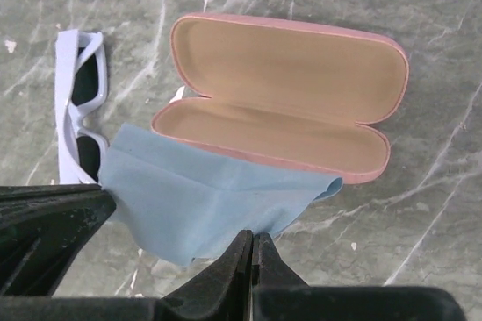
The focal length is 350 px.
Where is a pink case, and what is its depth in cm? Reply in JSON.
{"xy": [291, 91], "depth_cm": 25.5}
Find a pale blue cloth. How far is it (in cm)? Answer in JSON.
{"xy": [186, 198], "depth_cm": 17.2}
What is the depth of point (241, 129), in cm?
24.9
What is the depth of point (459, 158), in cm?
23.4
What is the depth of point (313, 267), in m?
0.25
